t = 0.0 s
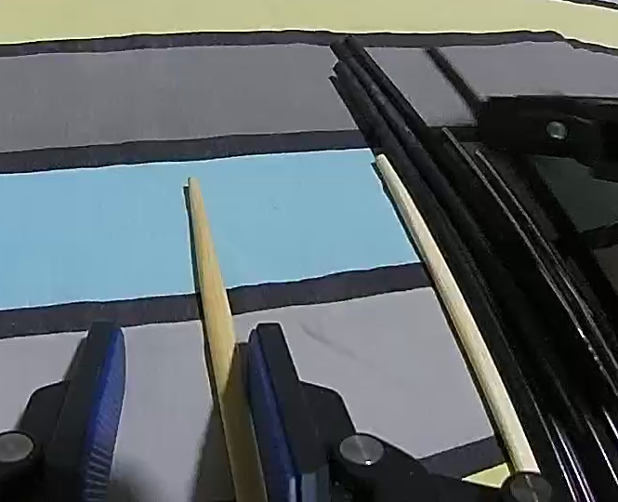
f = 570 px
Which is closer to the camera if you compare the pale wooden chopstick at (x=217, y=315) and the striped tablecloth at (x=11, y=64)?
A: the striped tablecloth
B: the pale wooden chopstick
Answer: B
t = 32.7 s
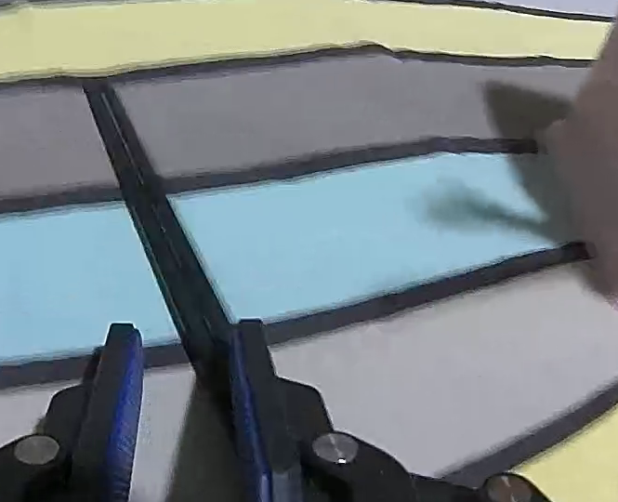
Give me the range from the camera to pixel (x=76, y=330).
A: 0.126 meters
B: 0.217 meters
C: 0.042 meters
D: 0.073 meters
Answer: A
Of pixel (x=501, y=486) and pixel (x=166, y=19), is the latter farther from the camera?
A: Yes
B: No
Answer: A
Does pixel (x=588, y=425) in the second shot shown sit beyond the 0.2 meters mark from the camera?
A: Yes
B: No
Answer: B
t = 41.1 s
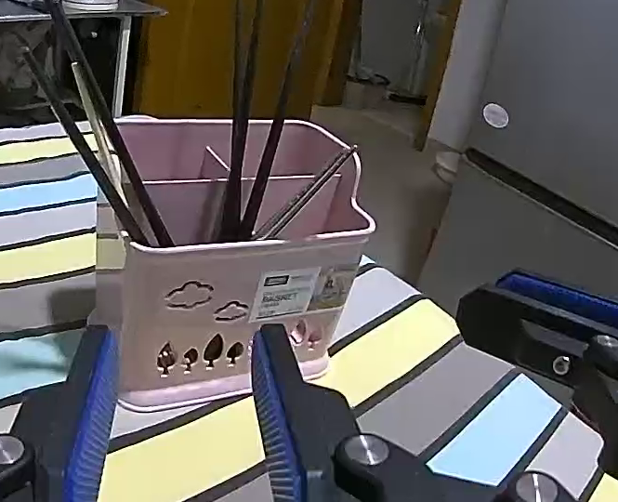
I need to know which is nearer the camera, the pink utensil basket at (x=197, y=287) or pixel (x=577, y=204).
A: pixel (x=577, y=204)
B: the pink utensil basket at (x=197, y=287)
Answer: B
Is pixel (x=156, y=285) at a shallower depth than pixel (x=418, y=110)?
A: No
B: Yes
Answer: B
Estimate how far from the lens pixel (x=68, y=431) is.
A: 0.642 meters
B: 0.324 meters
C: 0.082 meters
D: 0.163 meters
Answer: C
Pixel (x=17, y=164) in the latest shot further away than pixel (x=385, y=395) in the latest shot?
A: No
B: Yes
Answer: B
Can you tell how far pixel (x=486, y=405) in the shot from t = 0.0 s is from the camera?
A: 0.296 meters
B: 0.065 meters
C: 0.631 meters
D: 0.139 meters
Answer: D
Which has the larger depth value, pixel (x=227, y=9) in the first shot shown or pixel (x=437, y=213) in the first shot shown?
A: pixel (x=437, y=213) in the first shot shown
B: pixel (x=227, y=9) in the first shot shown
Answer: B
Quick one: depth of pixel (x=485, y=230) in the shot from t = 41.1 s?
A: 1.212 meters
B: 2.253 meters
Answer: A
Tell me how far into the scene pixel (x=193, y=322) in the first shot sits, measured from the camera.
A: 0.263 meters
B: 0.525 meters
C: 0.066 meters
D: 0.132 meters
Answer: D
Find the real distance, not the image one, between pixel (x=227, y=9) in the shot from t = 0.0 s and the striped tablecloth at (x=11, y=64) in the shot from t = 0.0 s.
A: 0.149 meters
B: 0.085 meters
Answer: B
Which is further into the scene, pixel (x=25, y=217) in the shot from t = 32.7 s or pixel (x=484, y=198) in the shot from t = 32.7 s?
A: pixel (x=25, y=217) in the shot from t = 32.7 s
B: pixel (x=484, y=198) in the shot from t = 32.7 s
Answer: B
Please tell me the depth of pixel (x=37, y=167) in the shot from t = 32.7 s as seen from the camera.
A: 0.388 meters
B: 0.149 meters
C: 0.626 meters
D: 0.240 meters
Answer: B
